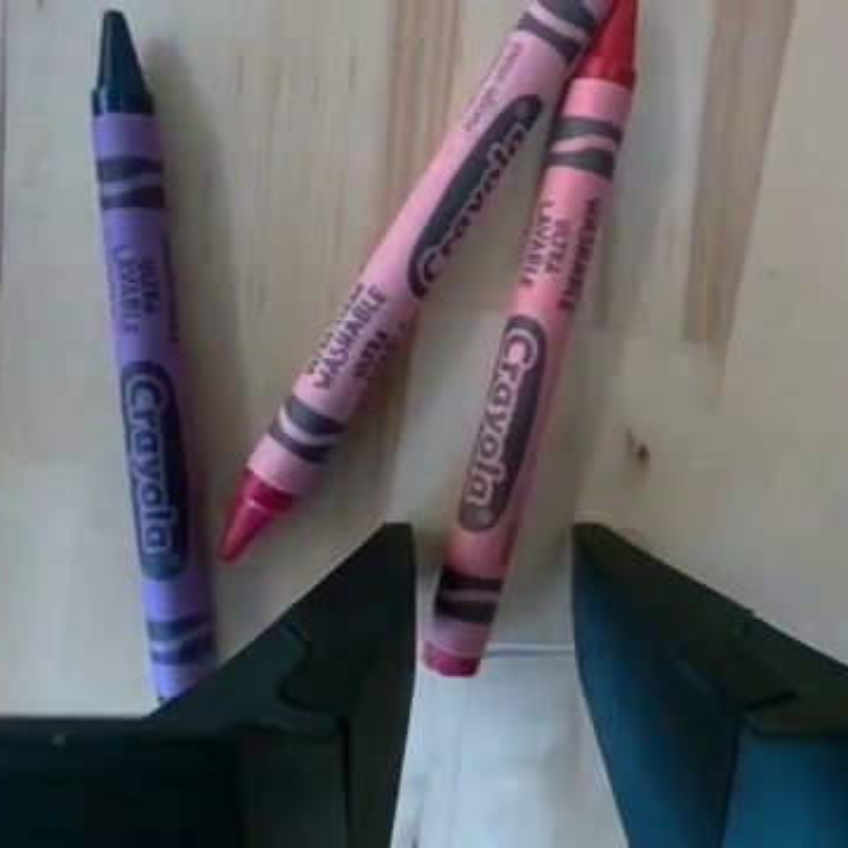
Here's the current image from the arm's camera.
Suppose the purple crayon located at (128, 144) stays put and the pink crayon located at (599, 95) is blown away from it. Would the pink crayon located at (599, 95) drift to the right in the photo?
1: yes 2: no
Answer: 1
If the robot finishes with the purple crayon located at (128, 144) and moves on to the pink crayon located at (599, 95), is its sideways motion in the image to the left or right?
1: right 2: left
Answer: 1
